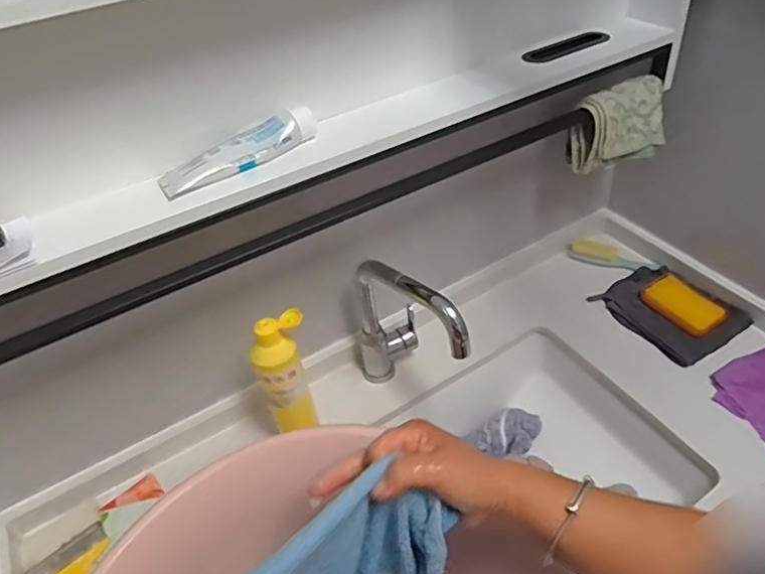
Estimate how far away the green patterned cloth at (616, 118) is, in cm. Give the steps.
Edge pixels: (661, 79), (575, 173)
Actual span: about 17.7 cm
Span in pixels = sqrt((661 - 575)^2 + (173 - 79)^2) = 127 px
Focal length: about 580 px
Depth = focal length * actual span / span in pixels = 580 * 17.7 / 127 = 80.8 cm
